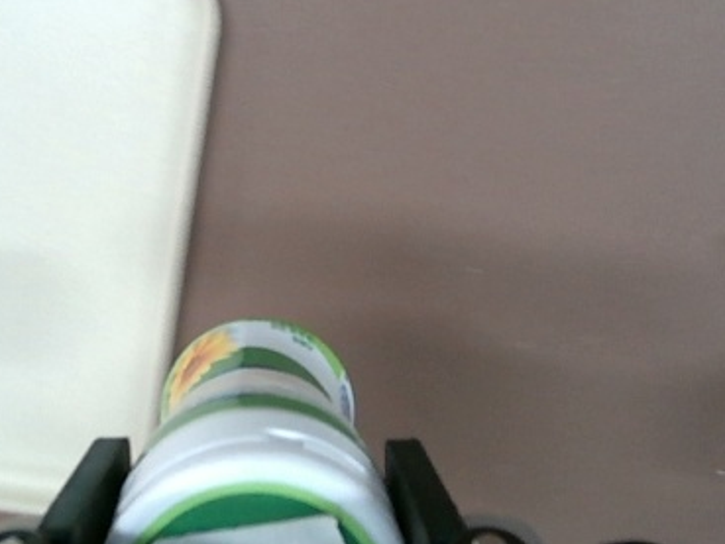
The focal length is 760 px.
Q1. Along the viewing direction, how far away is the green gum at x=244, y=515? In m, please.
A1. 0.123 m

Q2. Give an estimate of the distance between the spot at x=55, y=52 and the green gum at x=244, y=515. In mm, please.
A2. 258 mm

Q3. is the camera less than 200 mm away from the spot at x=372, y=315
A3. no

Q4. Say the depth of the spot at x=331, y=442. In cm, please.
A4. 13.2 cm

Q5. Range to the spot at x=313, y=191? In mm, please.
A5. 345 mm

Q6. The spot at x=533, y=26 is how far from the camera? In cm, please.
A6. 33.7 cm

